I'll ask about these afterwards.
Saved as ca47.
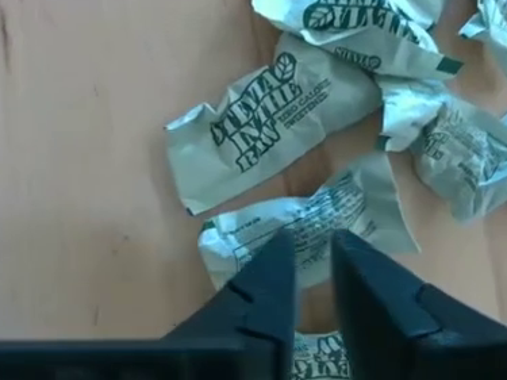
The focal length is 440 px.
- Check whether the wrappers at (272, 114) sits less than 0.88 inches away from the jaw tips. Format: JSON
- {"value": false}
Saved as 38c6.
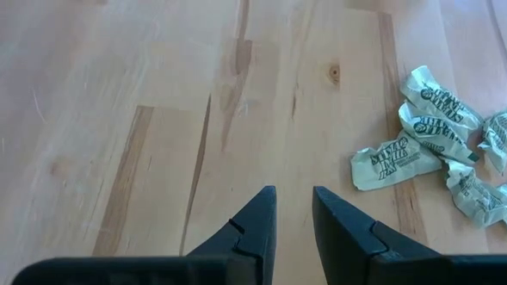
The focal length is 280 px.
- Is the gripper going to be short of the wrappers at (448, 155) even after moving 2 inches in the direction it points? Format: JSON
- {"value": true}
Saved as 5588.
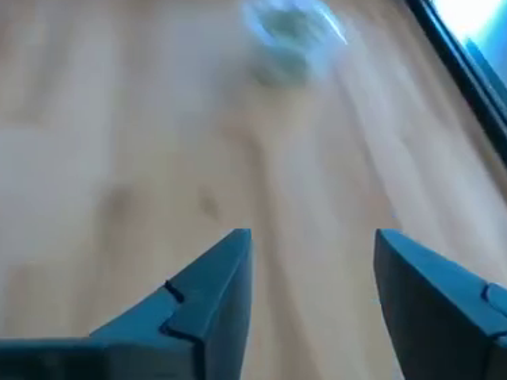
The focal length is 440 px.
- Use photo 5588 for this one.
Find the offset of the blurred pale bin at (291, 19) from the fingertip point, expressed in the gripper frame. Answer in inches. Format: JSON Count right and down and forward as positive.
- {"right_in": -0.1, "down_in": -1.9, "forward_in": 12.5}
